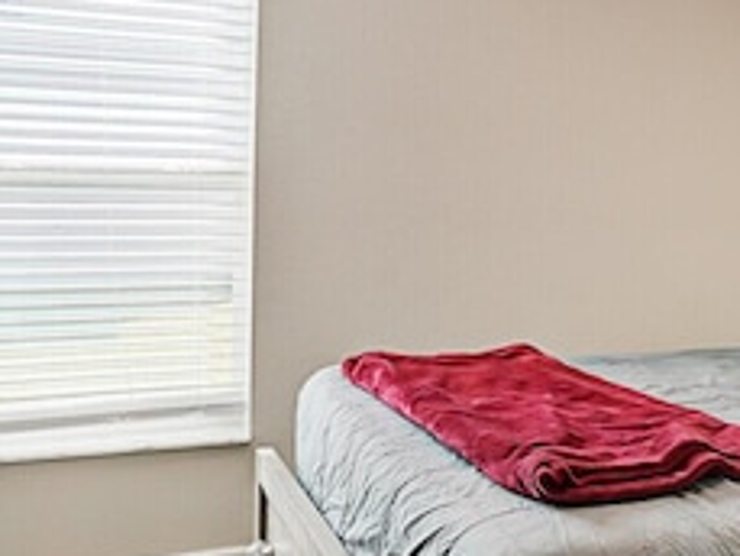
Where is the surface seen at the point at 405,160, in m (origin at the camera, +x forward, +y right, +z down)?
(3.43, 0.13, -0.40)

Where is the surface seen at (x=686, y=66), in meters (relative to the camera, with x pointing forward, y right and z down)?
(3.73, 1.22, -0.82)

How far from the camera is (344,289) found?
11.2 feet

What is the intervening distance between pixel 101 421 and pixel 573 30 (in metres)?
2.03

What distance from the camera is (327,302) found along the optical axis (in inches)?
134

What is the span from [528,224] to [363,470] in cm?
172

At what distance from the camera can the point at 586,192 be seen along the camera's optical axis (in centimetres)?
364

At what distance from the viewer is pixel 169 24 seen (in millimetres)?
3251

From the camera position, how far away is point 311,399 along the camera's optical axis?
2627 mm

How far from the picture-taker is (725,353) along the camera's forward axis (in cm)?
302

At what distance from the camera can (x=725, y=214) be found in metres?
3.82

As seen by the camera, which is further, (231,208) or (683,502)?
(231,208)

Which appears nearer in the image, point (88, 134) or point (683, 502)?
point (683, 502)

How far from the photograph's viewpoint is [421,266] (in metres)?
3.47

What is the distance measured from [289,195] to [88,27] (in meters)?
0.76

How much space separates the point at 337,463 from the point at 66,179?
1.44 metres

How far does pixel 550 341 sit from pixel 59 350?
5.22 feet

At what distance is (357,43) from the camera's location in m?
3.35

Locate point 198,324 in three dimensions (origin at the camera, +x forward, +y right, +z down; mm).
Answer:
(3366, -507, 135)

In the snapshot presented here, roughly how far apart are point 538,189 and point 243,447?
1.30 metres
